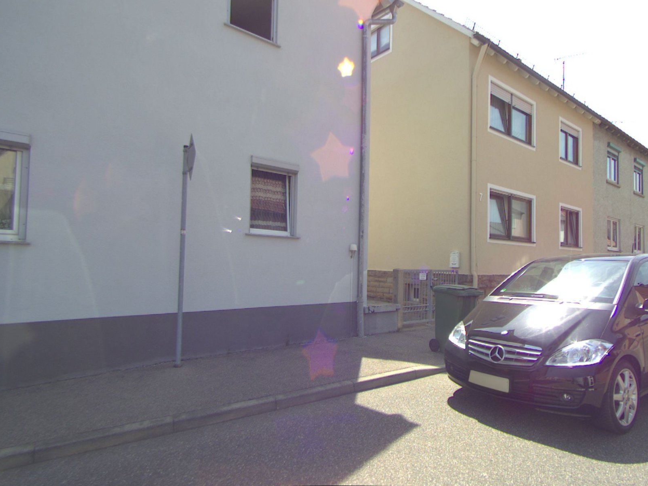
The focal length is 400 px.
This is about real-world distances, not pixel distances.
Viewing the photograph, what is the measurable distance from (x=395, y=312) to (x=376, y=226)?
449 centimetres

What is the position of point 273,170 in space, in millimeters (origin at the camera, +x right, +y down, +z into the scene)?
(-881, -1206, 6993)

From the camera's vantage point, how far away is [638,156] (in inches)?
715

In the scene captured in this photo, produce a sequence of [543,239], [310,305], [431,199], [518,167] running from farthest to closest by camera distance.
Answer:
[543,239] → [518,167] → [431,199] → [310,305]

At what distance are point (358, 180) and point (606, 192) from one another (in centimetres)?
1395

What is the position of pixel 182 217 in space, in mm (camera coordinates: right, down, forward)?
(-1936, -332, 5588)

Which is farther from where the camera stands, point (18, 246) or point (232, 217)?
point (232, 217)

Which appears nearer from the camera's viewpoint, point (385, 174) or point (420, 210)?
point (420, 210)

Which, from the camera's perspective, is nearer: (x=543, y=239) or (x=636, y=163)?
(x=543, y=239)

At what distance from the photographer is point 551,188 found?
12731 millimetres

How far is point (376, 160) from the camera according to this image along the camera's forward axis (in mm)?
12396

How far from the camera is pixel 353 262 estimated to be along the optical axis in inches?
295

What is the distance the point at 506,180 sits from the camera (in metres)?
11.0

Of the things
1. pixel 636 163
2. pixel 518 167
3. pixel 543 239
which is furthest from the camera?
pixel 636 163

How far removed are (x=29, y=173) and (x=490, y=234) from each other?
9.69 m

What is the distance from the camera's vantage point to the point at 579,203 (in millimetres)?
14203

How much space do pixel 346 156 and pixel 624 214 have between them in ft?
53.7

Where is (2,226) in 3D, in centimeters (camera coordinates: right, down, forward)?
(-351, -17, 453)

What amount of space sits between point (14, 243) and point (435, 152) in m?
9.08

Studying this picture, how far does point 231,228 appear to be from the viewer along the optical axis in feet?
19.8

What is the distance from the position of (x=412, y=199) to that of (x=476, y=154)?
6.62 feet

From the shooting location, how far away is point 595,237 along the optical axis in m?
15.1

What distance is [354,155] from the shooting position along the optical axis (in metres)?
7.55
